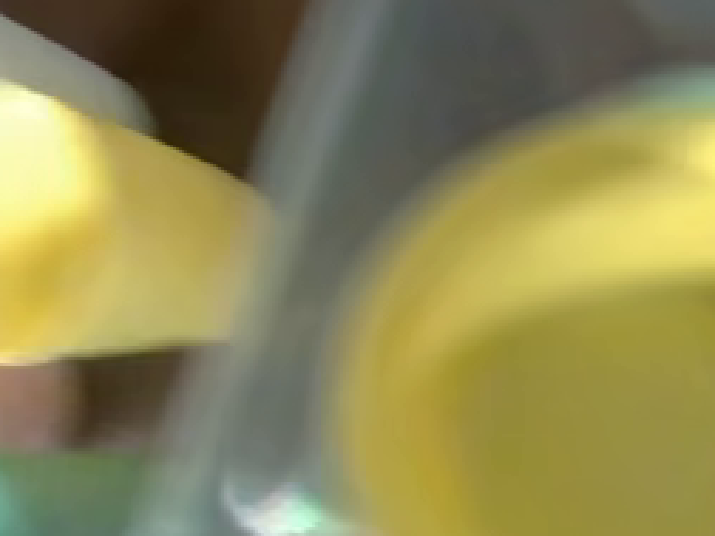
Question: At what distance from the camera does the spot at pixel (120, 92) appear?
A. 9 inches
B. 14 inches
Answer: B.

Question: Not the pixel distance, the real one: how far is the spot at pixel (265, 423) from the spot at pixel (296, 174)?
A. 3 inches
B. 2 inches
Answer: A.

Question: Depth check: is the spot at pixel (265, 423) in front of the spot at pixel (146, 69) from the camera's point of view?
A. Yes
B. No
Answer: A.

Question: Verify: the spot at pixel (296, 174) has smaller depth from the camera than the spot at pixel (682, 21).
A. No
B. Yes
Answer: A.

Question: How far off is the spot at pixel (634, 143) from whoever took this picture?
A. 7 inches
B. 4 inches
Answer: A.

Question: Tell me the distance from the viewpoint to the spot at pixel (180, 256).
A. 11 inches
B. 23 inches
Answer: A.

